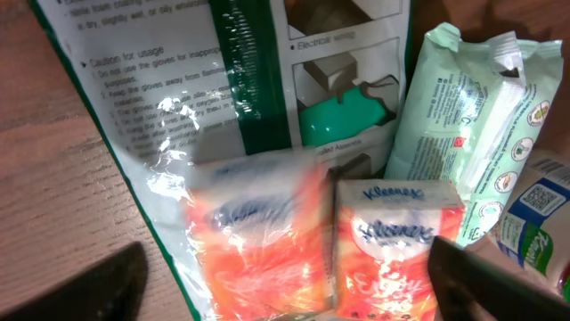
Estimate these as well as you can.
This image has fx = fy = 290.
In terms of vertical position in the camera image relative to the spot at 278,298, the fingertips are further up.
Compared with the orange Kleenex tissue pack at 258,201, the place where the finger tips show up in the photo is lower.
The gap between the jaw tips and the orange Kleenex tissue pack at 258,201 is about 0.02 metres.
